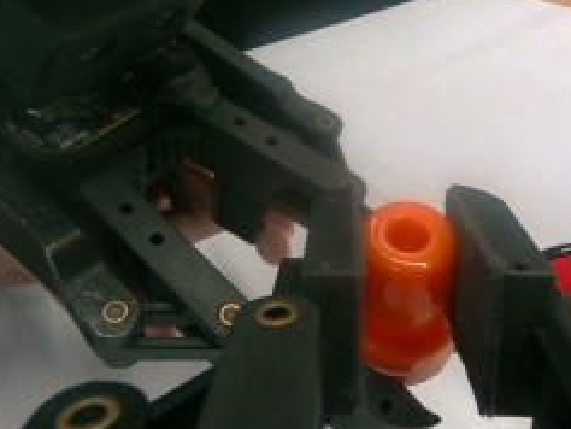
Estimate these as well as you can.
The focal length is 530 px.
The distance from the camera to the point at 391,309 is 9.2 cm.
The camera is separated from the point at 239,242 by 28.0 cm.
Of the two, the point at 119,348 and the point at 63,333, the farther is the point at 63,333.
Between the point at 456,343 and the point at 254,234, the one that lies farther from the camera is the point at 254,234.
From where the picture was taken, the point at 483,239 is about 7.9 cm away.
In the real scene, the point at 239,242 and the point at 391,309 are separated by 19.2 cm, point to point.
